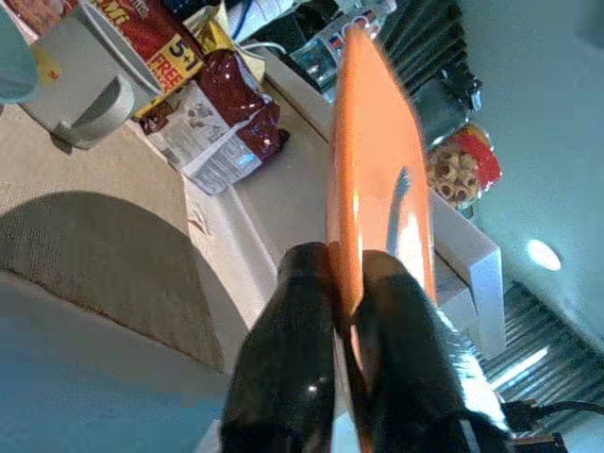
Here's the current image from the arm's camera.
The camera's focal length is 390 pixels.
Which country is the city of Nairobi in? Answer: Nairobi is in Kenya.
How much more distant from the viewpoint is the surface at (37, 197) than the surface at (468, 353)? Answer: roughly 151 mm
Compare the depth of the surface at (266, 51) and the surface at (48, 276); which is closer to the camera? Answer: the surface at (48, 276)
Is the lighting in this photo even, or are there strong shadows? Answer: Uneven, with a strong shadow
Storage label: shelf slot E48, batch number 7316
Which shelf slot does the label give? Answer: E48
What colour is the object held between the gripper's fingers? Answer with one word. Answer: Orange
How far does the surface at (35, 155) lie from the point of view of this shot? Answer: roughly 242 mm
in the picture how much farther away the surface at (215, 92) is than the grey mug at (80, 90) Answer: roughly 235 mm
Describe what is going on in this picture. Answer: A gripper with dark fingers is holding a thin, shiny object up in a tilted, cluttered indoor scene. Snack packets and mugs sit on one side, and a bag of ring-shaped food is in the background. A ceiling light and ridged panels can also be seen.
